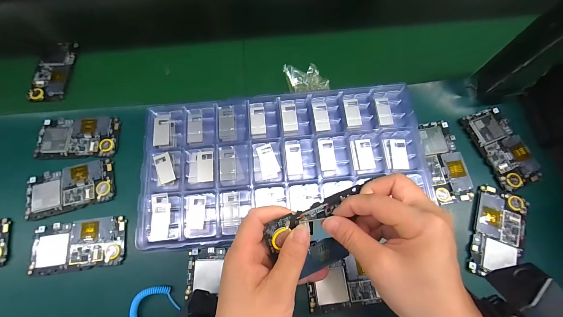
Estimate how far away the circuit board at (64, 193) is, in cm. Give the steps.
Endpoints: (26, 200), (114, 177)
Actual size ≈ 13.7 cm
Size in the image = √((114 - 26)² + (200 - 177)²) = 91 px
Focal length ≈ 250 px
Distance = focal length · actual size / size in the image = 250 · 13.7 / 91 = 37.6 cm
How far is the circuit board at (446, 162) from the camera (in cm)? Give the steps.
Endpoints: (436, 121), (457, 201)
Actual size ≈ 12.5 cm
Size in the image = √((457 - 436)² + (201 - 121)²) = 83 px
Distance = focal length · actual size / size in the image = 250 · 12.5 / 83 = 37.7 cm
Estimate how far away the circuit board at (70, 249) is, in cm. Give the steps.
Endpoints: (31, 251), (125, 240)
Actual size ≈ 13.3 cm
Size in the image = √((125 - 31)² + (251 - 240)²) = 95 px
Distance = focal length · actual size / size in the image = 250 · 13.3 / 95 = 35.0 cm
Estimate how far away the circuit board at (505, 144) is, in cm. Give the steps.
Endpoints: (478, 111), (526, 185)
Actual size ≈ 13.3 cm
Size in the image = √((526 - 478)² + (185 - 111)²) = 88 px
Distance = focal length · actual size / size in the image = 250 · 13.3 / 88 = 37.8 cm
